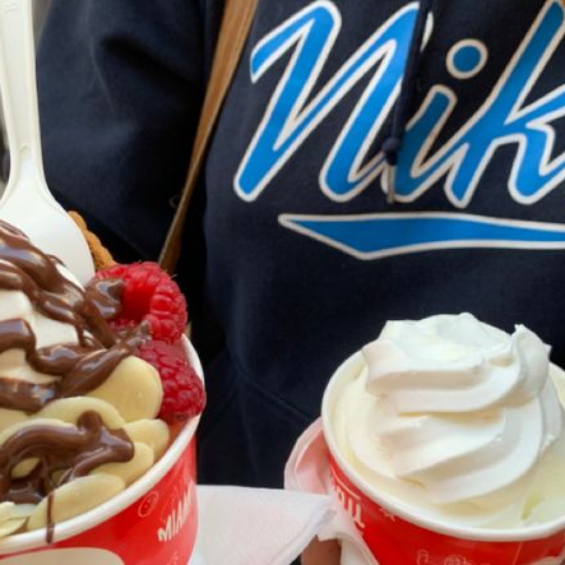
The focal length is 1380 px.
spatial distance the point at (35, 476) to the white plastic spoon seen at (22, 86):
13.1 centimetres
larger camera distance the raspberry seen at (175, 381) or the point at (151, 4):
the point at (151, 4)
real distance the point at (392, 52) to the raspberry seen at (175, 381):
13.8 centimetres
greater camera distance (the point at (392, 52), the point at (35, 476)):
the point at (392, 52)
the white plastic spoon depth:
44.0 centimetres
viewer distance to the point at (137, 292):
42.4 centimetres
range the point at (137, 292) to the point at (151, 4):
13.3 centimetres
